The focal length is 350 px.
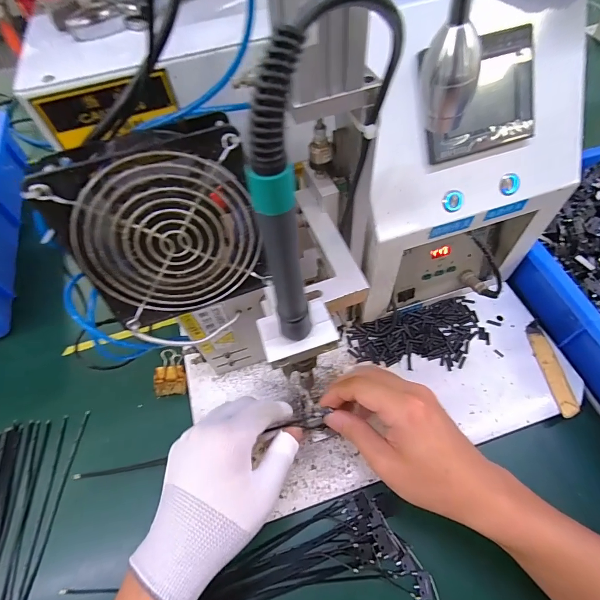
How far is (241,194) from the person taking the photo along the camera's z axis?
0.731 ft

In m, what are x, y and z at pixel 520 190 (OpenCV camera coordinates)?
(0.185, -0.092, 0.292)

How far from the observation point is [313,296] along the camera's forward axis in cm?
21.3

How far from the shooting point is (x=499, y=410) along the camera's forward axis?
0.349 meters

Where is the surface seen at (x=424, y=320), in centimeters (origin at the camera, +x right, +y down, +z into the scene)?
(14.3, 2.3, 40.0)

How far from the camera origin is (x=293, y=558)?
0.311 m

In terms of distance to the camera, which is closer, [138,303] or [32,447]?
[138,303]

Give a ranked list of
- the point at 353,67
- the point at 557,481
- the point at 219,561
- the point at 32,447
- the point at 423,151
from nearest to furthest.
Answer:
the point at 353,67 < the point at 219,561 < the point at 423,151 < the point at 557,481 < the point at 32,447

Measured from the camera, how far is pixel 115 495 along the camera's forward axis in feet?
1.295

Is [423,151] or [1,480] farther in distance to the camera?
[1,480]

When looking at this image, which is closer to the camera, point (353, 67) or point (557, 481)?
point (353, 67)

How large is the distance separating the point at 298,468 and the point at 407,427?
132mm

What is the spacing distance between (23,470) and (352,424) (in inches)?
13.94

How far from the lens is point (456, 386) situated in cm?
36.4

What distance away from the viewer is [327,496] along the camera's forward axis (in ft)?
1.051

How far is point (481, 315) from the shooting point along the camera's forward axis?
1.328ft

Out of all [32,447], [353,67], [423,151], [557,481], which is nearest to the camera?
[353,67]

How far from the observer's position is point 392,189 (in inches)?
10.69

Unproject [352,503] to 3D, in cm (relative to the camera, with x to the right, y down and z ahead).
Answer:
(4.9, 19.0, 32.4)

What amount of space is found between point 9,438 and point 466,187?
0.531m

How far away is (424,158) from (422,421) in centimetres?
19.8

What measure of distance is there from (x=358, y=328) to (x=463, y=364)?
119 mm

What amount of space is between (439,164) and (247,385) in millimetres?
283
